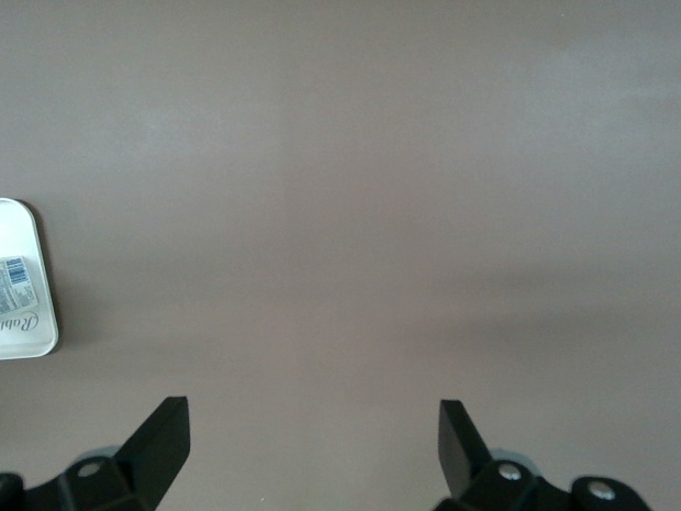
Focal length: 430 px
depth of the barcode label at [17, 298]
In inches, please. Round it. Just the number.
22
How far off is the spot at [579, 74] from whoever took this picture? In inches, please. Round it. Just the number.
21
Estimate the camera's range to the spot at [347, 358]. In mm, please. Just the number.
604
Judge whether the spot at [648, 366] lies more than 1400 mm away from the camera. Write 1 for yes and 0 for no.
0
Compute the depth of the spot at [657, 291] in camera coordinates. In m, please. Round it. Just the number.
0.58
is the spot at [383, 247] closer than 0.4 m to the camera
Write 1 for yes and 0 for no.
0
